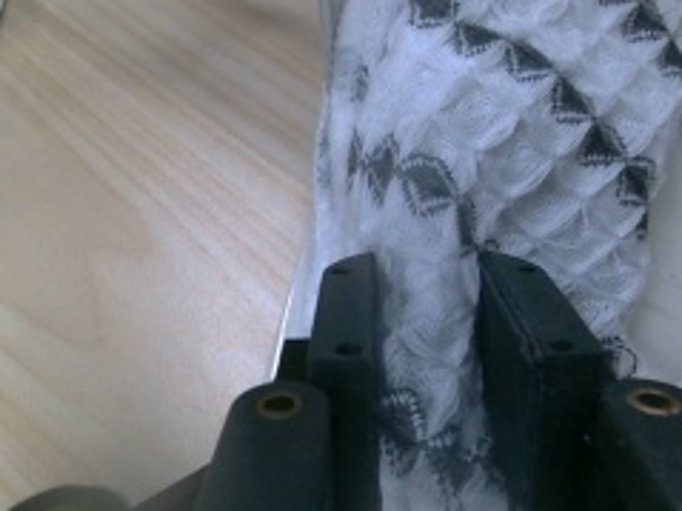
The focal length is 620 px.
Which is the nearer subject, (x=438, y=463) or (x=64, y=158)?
(x=438, y=463)

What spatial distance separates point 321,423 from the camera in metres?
0.065

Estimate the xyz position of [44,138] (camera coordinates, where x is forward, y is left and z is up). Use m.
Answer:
(0.158, 0.073, 0.029)

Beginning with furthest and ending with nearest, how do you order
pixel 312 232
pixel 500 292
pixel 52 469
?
pixel 312 232
pixel 52 469
pixel 500 292

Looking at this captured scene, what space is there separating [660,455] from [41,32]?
0.187m

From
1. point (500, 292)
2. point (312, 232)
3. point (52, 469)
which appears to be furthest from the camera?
point (312, 232)

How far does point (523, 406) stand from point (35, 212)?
0.395ft

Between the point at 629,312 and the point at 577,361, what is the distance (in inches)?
1.65

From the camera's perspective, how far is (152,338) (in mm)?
127

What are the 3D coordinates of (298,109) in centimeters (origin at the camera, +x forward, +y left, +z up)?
(15.9, 1.1, 3.7)

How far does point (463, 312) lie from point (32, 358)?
0.089m

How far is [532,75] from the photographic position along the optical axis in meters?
0.094

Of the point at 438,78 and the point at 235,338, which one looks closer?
the point at 438,78

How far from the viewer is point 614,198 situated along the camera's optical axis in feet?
0.321

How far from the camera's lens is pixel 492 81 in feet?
0.307

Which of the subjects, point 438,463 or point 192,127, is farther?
point 192,127

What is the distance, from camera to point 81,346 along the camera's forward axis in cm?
12.7

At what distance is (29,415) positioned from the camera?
0.120 meters

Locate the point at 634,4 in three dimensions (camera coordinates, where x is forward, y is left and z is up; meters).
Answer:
(0.099, -0.048, 0.041)

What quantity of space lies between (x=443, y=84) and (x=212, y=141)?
3.05 inches

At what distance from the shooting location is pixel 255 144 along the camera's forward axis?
0.154m

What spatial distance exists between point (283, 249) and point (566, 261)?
0.063m

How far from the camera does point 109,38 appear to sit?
0.178m
